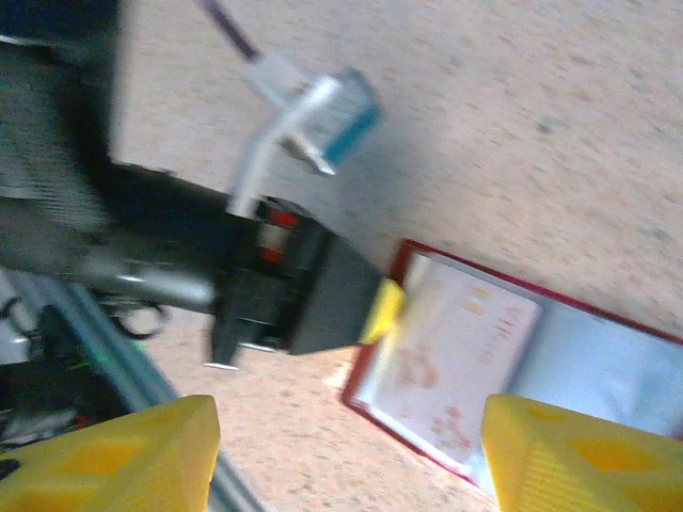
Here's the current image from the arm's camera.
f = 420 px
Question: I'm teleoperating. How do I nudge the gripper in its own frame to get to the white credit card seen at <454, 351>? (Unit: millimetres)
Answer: right: 53, down: 60 and forward: 98

